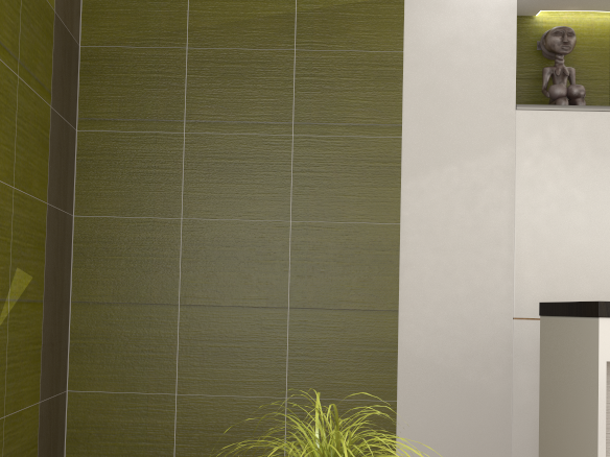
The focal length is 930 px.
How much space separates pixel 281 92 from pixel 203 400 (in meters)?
1.52

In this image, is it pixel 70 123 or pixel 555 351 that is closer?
pixel 555 351

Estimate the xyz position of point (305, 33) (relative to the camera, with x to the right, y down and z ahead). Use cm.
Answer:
(0, -94, 451)

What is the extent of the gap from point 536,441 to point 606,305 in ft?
4.94

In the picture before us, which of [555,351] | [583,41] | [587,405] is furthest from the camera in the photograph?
[583,41]

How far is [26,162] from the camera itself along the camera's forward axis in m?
3.51

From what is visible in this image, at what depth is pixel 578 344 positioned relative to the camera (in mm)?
3284

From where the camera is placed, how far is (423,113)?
450 centimetres

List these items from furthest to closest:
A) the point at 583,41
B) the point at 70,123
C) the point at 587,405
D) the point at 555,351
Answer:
the point at 583,41 > the point at 70,123 > the point at 555,351 > the point at 587,405

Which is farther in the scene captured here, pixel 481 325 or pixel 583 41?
pixel 583 41

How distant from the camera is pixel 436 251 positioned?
4.45 metres

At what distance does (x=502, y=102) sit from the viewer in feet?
14.8

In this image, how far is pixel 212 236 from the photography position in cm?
441

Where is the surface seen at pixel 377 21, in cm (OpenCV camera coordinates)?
(34, -99, 453)

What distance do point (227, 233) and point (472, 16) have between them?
157 cm

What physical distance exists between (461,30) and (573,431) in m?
2.08

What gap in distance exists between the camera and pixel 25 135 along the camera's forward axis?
3.49 meters

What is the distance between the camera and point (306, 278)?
4.41 metres

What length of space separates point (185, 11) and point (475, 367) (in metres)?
2.20

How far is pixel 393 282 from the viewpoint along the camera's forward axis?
4422 millimetres

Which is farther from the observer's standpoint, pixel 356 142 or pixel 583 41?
pixel 583 41

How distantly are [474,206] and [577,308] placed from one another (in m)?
1.24

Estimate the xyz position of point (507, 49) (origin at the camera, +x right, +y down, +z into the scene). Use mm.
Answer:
(960, -854, 4545)
